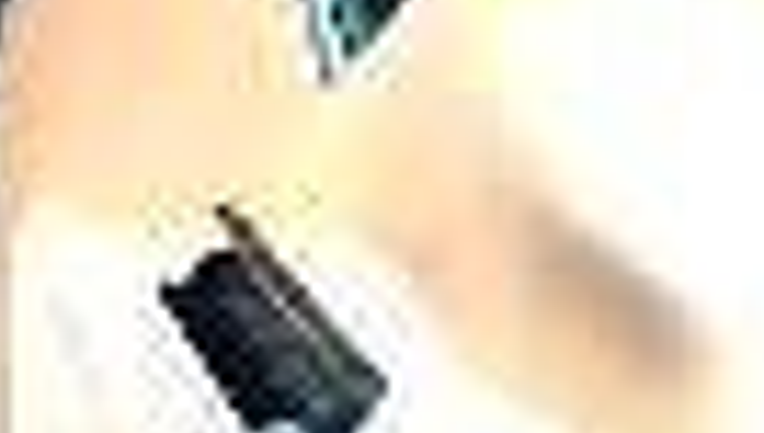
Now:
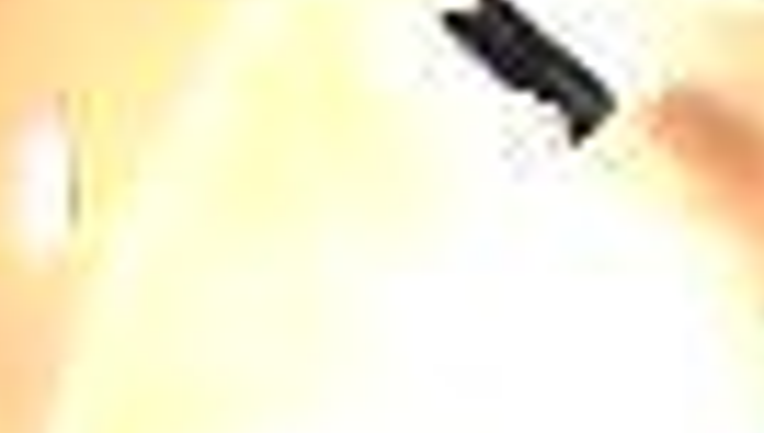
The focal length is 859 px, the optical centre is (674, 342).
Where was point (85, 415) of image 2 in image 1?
out of view
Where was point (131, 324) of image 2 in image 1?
out of view
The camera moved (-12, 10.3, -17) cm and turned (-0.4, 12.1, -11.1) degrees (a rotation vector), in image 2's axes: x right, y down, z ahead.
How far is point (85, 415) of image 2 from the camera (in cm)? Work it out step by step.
Match in image 1: out of view, so can't triangulate
Estimated depth ≈ 53.2 cm
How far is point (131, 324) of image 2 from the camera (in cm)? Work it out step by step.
Match in image 1: out of view, so can't triangulate
Estimated depth ≈ 52.5 cm
